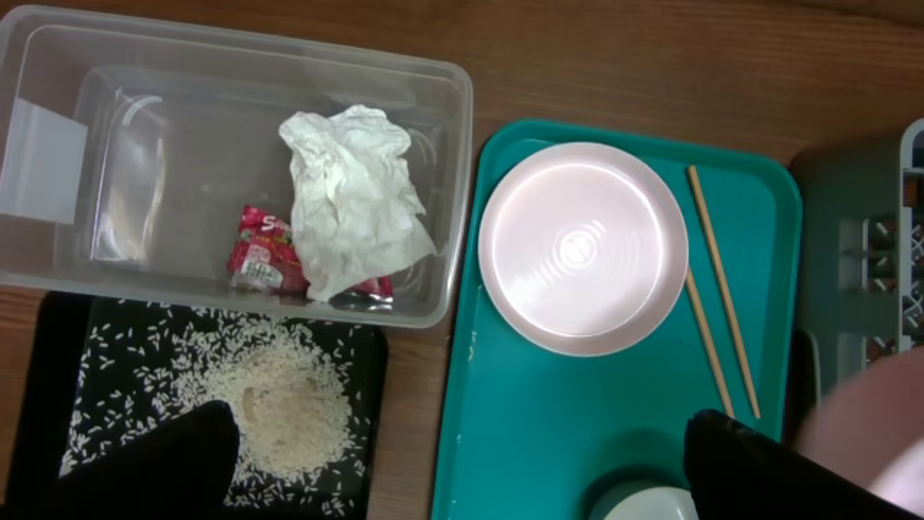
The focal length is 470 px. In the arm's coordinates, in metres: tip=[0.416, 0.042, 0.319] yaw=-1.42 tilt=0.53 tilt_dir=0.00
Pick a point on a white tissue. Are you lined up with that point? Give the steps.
White tissue: pixel (361, 239)
Where the gripper would land: (430, 324)
Error right in the picture: about -0.056 m
Error up in the picture: about 0.070 m
Picture right, in the arm's axes = (cos(yaw), sin(yaw)) = (cos(-1.42), sin(-1.42)) = (0.150, -0.989)
Picture up, in the arm's axes = (-sin(yaw), cos(yaw)) = (0.989, 0.150)
Move = error right * picture right + error up * picture up = -0.056 * (0.150, -0.989) + 0.070 * (0.989, 0.150) = (0.061, 0.066) m
New position = tip + move = (0.416, 0.042) + (0.061, 0.066) = (0.477, 0.108) m
Distance to move = sqrt(0.061^2 + 0.066^2) = 0.090 m
Lined up (within 0.02 m)? 0.090 >= 0.02, so no
